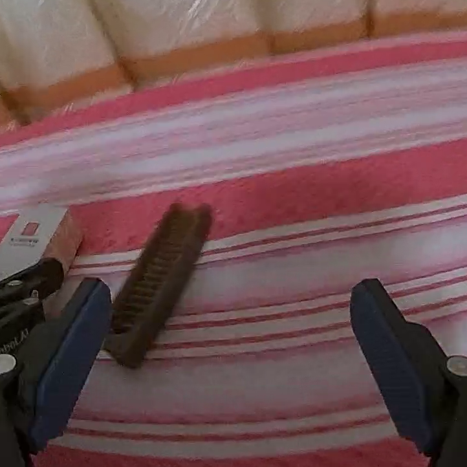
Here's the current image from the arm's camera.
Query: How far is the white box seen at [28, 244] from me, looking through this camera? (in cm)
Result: Approx. 20.9cm.
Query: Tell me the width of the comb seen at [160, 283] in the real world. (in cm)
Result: Approx. 2.9cm.
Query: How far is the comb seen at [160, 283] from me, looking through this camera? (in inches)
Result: Approx. 7.2in.
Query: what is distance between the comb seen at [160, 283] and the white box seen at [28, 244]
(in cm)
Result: Approx. 8.9cm.
